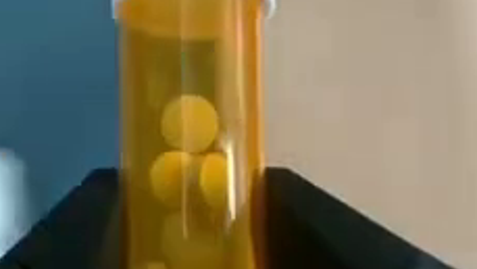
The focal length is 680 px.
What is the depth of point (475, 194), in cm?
19.4
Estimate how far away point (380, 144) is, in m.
0.197
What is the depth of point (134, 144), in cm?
9.9
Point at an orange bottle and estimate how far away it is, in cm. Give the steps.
Location: (194, 209)
Opposite edges: (121, 180), (263, 178)
Size in the image = sqrt((263 - 121)^2 + (180 - 178)^2) = 142 px
True size: about 2.1 cm
Distance = focal length * true size / size in the image = 680 * 2.1 / 142 = 10.1 cm
